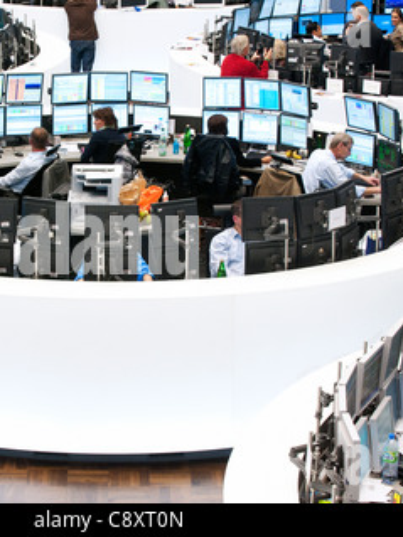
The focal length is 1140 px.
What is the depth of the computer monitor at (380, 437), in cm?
444.1
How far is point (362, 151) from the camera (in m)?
8.547
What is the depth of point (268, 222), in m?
6.078
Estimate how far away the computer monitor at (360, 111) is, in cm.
857.8
